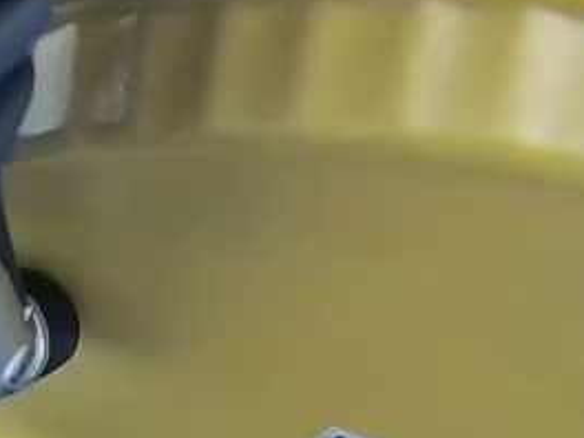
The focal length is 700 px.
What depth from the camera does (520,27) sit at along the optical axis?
0.064m

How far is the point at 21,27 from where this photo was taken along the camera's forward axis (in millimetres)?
58

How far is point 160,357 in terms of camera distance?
0.137 meters

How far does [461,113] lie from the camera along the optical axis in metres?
0.063

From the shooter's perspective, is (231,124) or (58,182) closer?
(231,124)

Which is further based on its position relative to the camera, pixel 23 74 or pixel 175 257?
pixel 175 257

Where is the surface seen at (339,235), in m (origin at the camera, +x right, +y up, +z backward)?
(0.006, -0.002, -0.097)

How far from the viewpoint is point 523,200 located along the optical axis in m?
0.082

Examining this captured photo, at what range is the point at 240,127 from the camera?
6.7cm

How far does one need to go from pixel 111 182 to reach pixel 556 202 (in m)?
0.056

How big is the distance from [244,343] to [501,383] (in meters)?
0.042

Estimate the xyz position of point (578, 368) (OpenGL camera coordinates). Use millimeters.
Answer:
(41, -22, -109)

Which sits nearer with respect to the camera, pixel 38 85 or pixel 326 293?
pixel 38 85

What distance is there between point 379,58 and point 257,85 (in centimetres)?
1.1

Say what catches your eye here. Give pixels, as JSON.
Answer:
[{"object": "yellow plate", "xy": [514, 297]}]

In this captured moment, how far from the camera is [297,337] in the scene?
120mm

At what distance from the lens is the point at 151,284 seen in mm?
117
